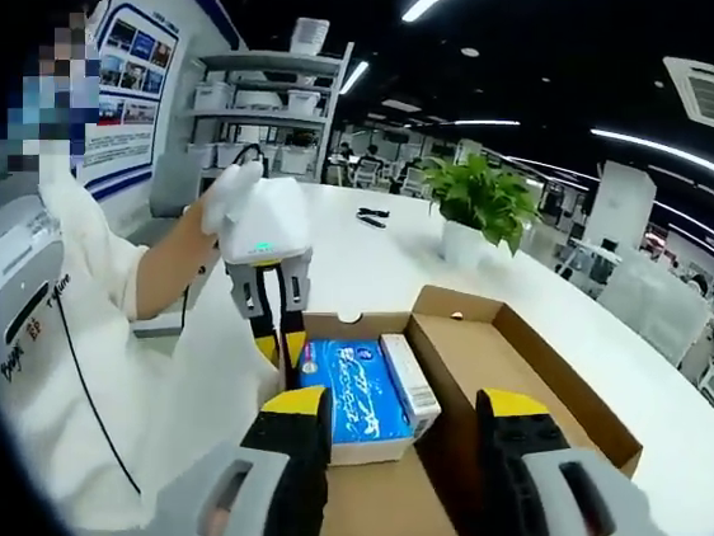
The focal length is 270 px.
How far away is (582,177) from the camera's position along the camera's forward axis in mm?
3474

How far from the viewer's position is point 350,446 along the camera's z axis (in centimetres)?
18.8

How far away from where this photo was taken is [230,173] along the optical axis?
0.544 ft

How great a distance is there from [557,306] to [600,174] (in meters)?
5.002

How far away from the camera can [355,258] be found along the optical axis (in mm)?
689

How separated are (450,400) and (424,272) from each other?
48.0 centimetres

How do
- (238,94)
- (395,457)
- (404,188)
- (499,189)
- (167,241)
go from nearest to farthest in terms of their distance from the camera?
(395,457) < (167,241) < (499,189) < (238,94) < (404,188)

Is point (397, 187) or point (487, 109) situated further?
point (397, 187)

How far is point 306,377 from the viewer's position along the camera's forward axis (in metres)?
0.243

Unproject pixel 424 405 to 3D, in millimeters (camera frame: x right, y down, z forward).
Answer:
(60, 128, 219)

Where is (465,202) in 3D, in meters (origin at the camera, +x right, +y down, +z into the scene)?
(0.281, -0.174, 0.645)

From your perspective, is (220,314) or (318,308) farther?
(318,308)

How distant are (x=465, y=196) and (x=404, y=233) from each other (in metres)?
0.361

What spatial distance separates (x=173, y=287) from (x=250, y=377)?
162mm

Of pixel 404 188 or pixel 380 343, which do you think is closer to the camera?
pixel 380 343

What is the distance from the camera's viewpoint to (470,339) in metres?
0.300

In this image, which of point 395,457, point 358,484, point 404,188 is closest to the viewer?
point 358,484

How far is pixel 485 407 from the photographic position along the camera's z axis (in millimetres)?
90

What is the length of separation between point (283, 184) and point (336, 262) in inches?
17.64

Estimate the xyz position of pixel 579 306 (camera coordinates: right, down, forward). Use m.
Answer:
(0.704, 0.126, 0.630)

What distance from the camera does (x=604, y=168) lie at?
3096 mm

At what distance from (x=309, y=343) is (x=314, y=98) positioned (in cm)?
246.3

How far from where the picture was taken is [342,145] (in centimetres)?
523.2
